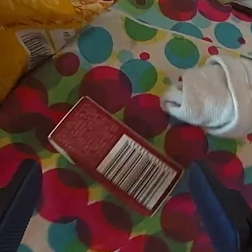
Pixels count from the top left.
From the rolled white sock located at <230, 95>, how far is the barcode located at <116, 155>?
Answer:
That's roughly 0.066 m.
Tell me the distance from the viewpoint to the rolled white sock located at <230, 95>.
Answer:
0.133 m from the camera.
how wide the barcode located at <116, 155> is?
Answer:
0.021 m
